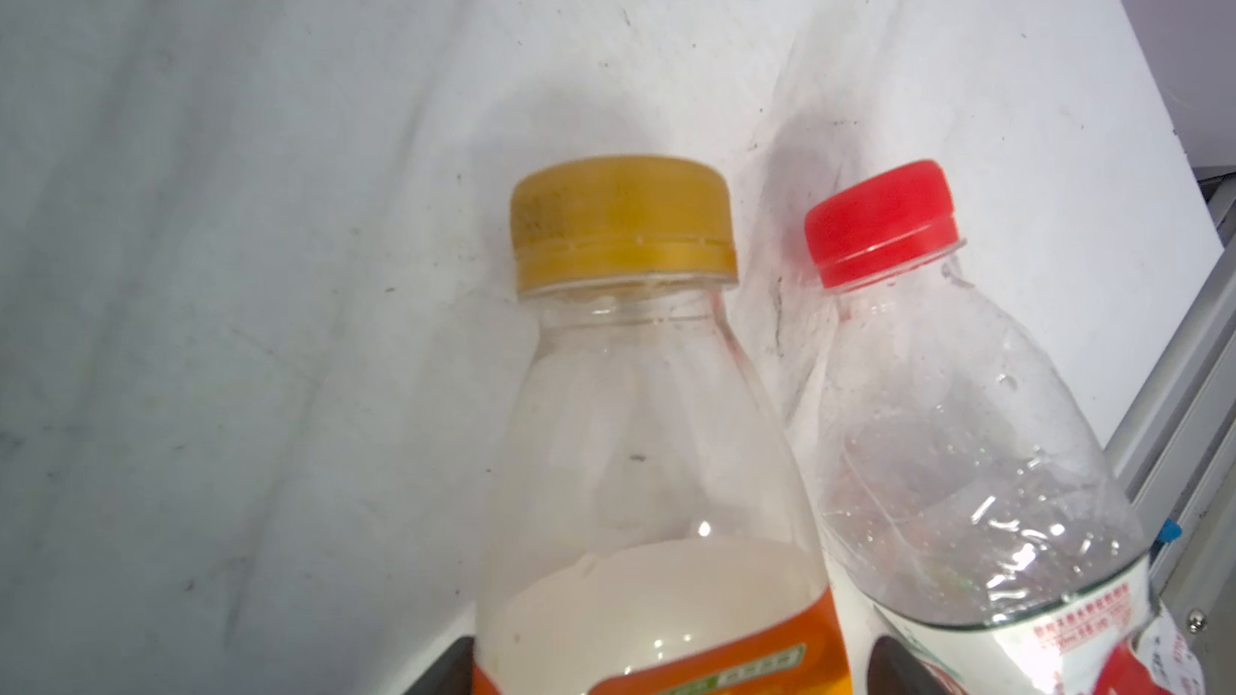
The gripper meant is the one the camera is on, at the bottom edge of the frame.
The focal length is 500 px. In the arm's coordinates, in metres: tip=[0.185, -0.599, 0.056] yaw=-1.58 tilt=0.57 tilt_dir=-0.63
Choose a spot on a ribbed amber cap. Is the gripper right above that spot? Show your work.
Ribbed amber cap: at (626, 218)
Where the gripper would land: (628, 599)
Offset right in the image ≈ -0.013 m
Offset up in the image ≈ 0.074 m
Image right, in the arm's axes = (cos(yaw), sin(yaw)) = (cos(-1.58), sin(-1.58)) = (-0.009, -1.000)
Image up, in the arm's axes = (-sin(yaw), cos(yaw)) = (1.000, -0.009)
Move = offset right * image right + offset up * image up = -0.013 * (-0.009, -1.000) + 0.074 * (1.000, -0.009) = (0.074, 0.012) m
Goal = tip + move = (0.185, -0.599) + (0.074, 0.012) = (0.259, -0.587) m
Distance to move = sqrt(0.074^2 + 0.012^2) = 0.075 m
Lined up (within 0.02 m)? 0.075 >= 0.02, so no
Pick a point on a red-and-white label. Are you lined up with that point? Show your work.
Red-and-white label: at (1078, 684)
Where the gripper would land: (628, 599)
Offset right in the image ≈ 0.080 m
Offset up in the image ≈ -0.007 m
Image right, in the arm's axes = (cos(yaw), sin(yaw)) = (cos(-1.58), sin(-1.58)) = (-0.009, -1.000)
Image up, in the arm's axes = (-sin(yaw), cos(yaw)) = (1.000, -0.009)
Move = offset right * image right + offset up * image up = 0.080 * (-0.009, -1.000) + (-0.007) * (1.000, -0.009) = (-0.008, -0.080) m
Goal = tip + move = (0.185, -0.599) + (-0.008, -0.080) = (0.177, -0.679) m
Distance to move = sqrt((-0.008)^2 + (-0.080)^2) = 0.080 m
Lined up (within 0.02 m)? 0.080 >= 0.02, so no
